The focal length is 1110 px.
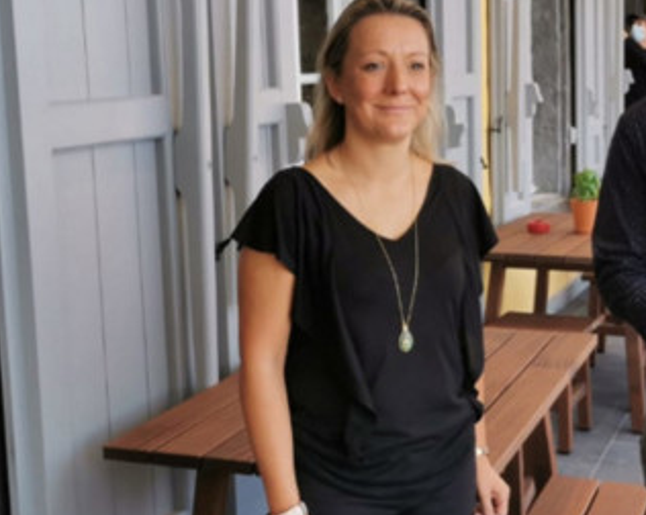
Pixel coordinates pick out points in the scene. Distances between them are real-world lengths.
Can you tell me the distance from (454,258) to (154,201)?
0.96 m

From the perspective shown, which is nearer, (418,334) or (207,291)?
(418,334)

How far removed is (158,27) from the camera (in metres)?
2.36

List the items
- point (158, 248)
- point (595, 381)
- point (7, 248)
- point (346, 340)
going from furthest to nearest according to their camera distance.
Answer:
point (595, 381) > point (158, 248) > point (7, 248) > point (346, 340)

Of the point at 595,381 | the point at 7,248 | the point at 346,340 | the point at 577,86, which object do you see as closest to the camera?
the point at 346,340

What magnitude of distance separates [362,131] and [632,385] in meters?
2.98

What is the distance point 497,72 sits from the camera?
4.76 metres

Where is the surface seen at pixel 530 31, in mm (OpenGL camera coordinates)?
(1001, 1089, -5322)

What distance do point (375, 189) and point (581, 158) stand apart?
4934mm

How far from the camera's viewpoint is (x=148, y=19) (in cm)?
235

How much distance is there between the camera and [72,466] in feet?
7.12

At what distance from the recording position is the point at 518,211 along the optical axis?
5.07 metres

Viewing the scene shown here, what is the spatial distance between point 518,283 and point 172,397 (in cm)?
339

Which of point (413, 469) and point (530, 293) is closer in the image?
point (413, 469)

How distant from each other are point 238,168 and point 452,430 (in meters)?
1.11

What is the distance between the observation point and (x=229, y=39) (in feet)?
8.45

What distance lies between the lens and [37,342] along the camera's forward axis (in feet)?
6.63

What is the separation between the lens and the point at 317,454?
5.21ft

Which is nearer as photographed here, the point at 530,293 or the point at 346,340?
the point at 346,340

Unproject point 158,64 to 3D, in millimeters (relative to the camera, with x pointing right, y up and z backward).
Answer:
(-352, 414, -2375)

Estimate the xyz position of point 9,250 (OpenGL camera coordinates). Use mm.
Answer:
(-556, 13, -1985)

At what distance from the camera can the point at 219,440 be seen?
2150 mm

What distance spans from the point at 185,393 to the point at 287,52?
93 centimetres
